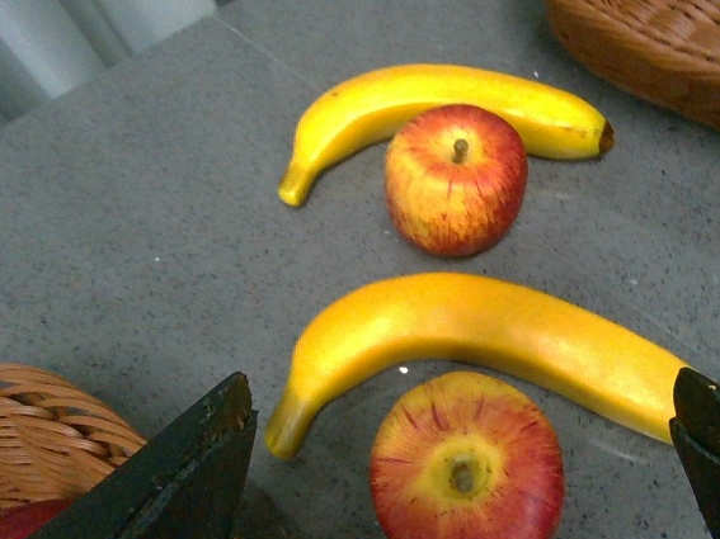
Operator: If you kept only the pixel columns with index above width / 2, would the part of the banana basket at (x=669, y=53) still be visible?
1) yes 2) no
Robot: 1
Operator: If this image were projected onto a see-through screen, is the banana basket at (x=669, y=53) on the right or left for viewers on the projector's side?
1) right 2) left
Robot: 1
